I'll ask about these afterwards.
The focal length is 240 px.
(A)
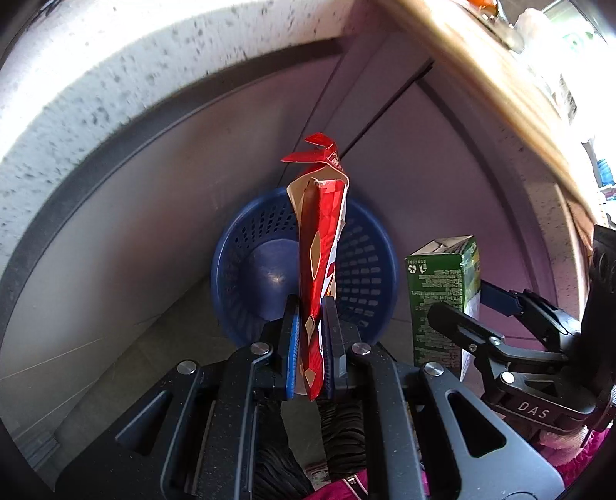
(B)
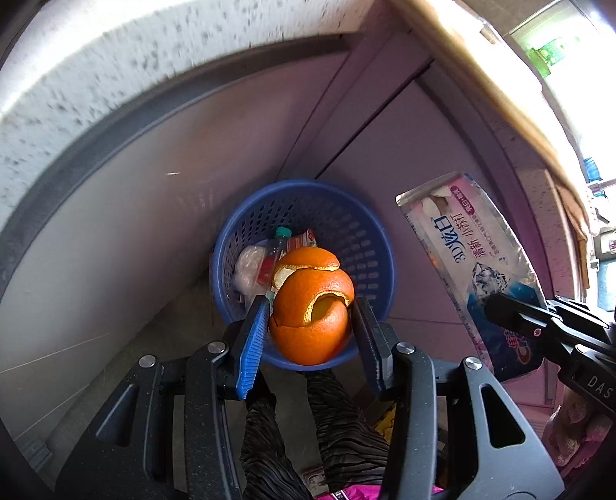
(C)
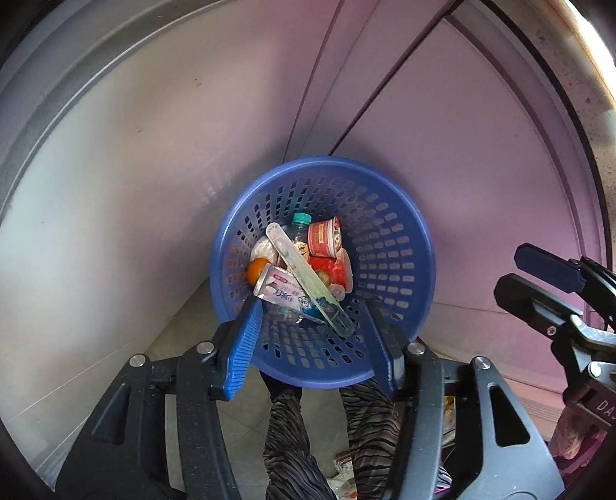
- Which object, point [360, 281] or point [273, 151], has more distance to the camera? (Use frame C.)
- Farther: point [360, 281]
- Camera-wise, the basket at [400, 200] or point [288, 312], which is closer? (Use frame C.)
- The basket at [400, 200] is nearer.
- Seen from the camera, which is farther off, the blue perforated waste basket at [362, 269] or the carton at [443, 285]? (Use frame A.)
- That's the blue perforated waste basket.
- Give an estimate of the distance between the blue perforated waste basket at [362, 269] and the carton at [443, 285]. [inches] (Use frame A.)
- About 8.9 inches, straight-line.
